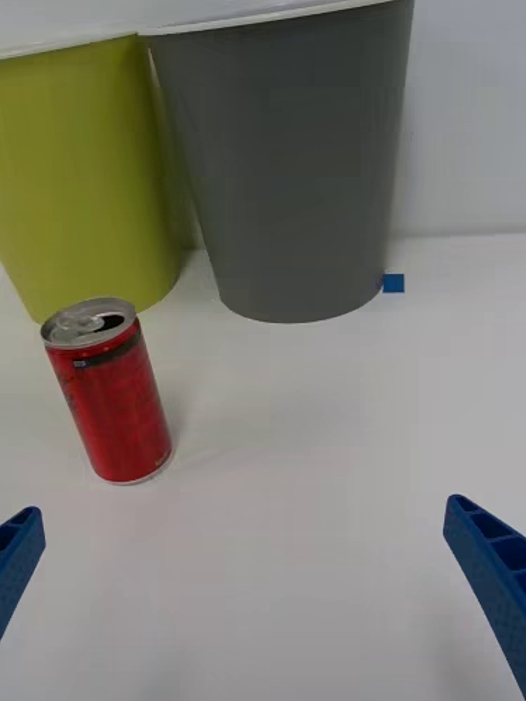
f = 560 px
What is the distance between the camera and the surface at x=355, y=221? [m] Roughly 0.429 m from the viewpoint.
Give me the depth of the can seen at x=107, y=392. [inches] I'd say 11.5 in.
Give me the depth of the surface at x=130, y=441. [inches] It's 12.3 in away.
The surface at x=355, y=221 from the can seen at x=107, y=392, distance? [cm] Roughly 23.9 cm.
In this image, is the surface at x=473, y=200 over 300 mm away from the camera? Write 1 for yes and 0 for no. 1
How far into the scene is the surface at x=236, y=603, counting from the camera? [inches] Depth: 10.2 in.
